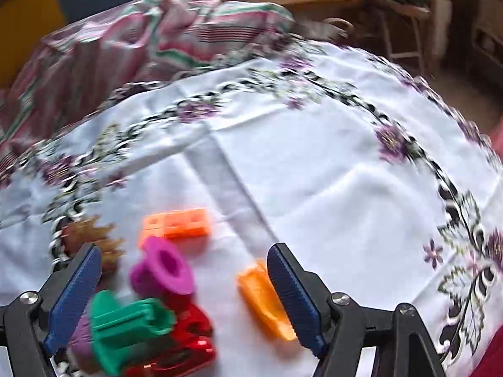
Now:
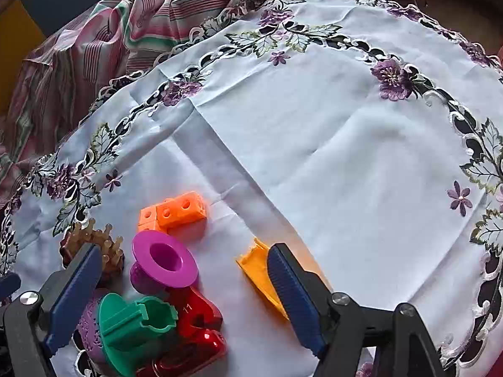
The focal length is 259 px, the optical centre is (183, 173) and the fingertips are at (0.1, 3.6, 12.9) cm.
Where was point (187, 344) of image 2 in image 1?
[181, 348]
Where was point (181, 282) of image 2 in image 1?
[184, 289]
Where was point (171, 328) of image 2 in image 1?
[169, 332]
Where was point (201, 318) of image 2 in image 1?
[196, 326]
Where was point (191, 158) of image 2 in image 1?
[199, 177]
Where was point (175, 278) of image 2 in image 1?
[179, 285]
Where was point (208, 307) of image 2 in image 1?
[204, 316]
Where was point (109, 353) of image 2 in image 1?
[98, 349]
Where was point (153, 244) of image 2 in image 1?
[159, 250]
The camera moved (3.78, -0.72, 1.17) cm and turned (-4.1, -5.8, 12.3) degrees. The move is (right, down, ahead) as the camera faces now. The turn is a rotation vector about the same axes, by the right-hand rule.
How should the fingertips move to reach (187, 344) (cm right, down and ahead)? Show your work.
Match in image 1: (181, 348)
Lens distortion: too large to triangulate
Depth by eye ≈ 14.7 cm
Right of the camera ≈ 0.2 cm
Down from the camera ≈ 11.5 cm
Offset = (right, down, depth) - fingertips = (0.2, 11.5, 14.7) - (0.1, 3.6, 12.9) = (0.1, 7.9, 1.8) cm
If I closed now, would that point be between the fingertips? no
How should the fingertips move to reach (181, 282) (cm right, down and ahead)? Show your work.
Match in image 1: (184, 289)
Lens distortion: small
With the camera's turn undone = (184, 289) rotated by (4.1, 5.8, -12.3) degrees = (232, 263)
Shift in x = 232 - 181 = 51 px
Pixels from centre = 232 - 183 = 49 px
Depth = (focal length × move right - pixels from centre × move ahead) / shift = (259 × 3.78 - 49 × 1.17) / 51 = (979.02 - 57.33) / 51 = 921.69 / 51 = 18.1 cm
Right of the camera ≈ -0.2 cm
Down from the camera ≈ 8.1 cm
Offset = (right, down, depth) - fingertips = (-0.2, 8.1, 18.1) - (0.1, 3.6, 12.9) = (-0.3, 4.5, 5.2) cm
If I closed now, would that point be between the fingertips? no
